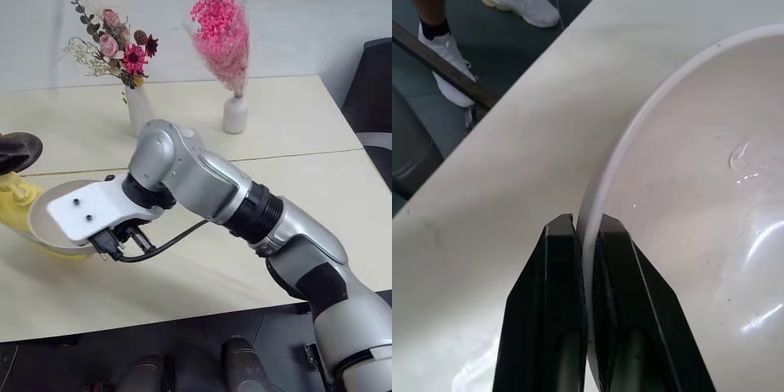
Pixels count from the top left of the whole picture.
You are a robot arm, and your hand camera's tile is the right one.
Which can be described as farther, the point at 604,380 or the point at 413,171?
the point at 413,171

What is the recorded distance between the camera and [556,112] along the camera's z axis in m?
0.284

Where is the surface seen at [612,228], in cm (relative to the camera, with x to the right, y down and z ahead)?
(0.6, 0.8, 7.9)

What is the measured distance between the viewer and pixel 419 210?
0.232 m

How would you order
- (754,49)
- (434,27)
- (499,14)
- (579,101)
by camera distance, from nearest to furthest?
(754,49) < (579,101) < (434,27) < (499,14)

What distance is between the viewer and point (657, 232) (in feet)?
0.430

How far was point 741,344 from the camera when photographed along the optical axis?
0.146 metres

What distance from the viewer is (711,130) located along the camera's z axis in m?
0.126

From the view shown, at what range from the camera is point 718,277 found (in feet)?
0.480

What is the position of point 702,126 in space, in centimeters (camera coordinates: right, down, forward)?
(4.3, -2.6, 12.4)

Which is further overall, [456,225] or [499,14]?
[499,14]

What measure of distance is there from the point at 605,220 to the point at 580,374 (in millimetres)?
36

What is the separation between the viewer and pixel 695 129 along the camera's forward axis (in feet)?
0.404

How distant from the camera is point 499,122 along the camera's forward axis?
265 millimetres

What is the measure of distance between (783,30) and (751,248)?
96mm

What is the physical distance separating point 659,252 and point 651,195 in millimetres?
24

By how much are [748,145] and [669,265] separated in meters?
0.059

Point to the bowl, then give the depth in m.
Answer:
[715, 204], 0.142 m
